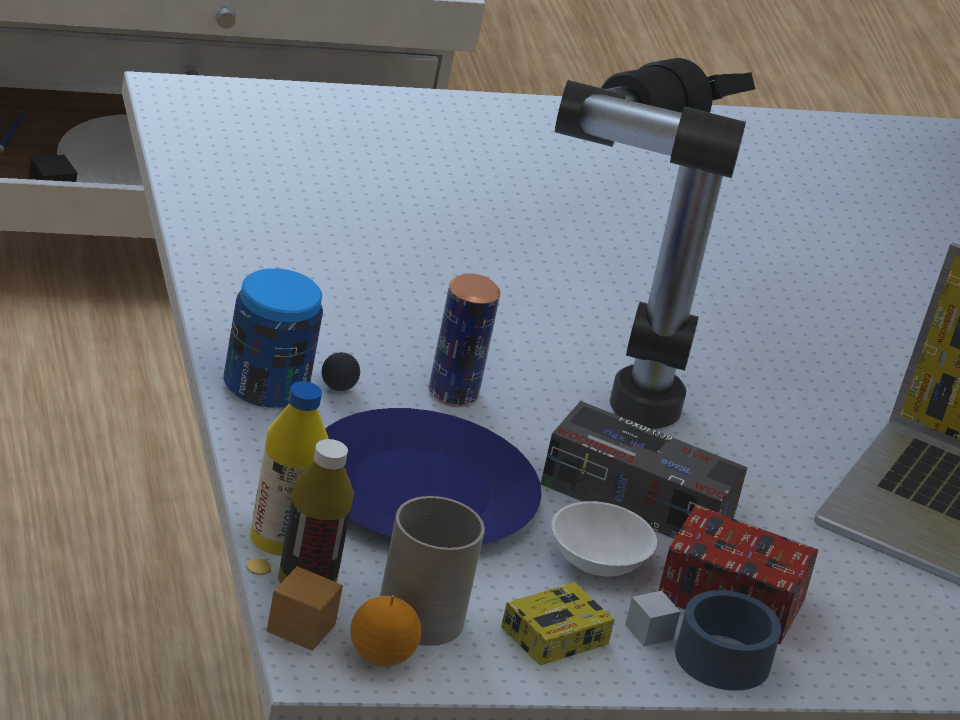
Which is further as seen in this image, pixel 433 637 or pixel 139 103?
pixel 139 103

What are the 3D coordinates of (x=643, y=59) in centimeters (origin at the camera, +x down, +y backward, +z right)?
(-47.7, -582.3, 25.9)

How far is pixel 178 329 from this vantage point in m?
3.843

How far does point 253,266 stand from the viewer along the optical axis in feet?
12.909

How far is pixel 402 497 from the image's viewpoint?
361.6 cm

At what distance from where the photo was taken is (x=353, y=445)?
3665mm

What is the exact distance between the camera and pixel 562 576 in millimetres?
3559

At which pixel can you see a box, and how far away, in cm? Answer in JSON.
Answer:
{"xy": [557, 623], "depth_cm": 344.2}

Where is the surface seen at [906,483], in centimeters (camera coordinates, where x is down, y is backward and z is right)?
(12.7, -378.0, 43.9)

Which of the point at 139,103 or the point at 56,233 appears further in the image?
the point at 56,233

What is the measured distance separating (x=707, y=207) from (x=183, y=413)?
4.246 ft

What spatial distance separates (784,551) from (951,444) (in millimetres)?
382

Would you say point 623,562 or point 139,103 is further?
point 139,103

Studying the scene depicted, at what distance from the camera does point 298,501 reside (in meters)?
3.413

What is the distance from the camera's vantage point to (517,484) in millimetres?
3654

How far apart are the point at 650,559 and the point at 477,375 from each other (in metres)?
0.290

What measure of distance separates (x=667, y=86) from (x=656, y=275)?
0.305 metres

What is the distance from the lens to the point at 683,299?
3.726 meters
